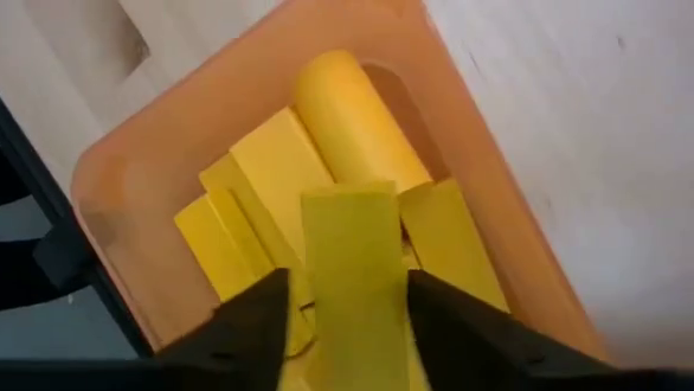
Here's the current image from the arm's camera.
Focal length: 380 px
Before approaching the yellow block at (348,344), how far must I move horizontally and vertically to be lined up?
Left by 0.2 centimeters and down by 1.0 centimeters

